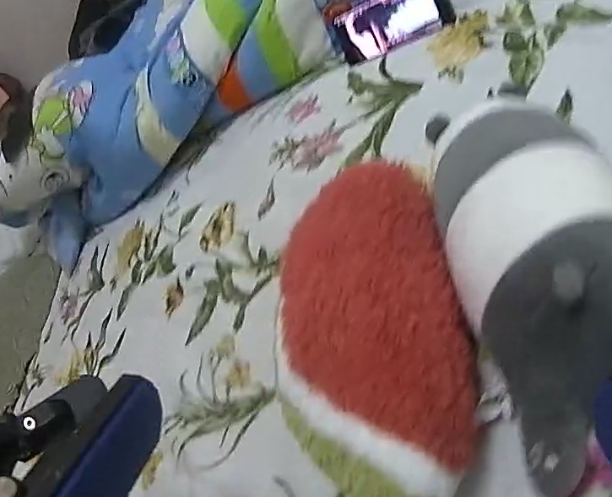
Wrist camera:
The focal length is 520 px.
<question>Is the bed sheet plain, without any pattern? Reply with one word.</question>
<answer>No</answer>
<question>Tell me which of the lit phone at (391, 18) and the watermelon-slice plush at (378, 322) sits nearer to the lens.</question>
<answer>the watermelon-slice plush</answer>
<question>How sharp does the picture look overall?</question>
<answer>The picture is rather soft and grainy, with some blur.</answer>
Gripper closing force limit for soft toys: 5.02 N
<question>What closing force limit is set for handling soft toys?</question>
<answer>5.02 N</answer>
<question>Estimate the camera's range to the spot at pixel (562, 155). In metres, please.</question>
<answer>0.245 m</answer>
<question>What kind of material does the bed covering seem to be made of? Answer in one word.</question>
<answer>Fabric</answer>
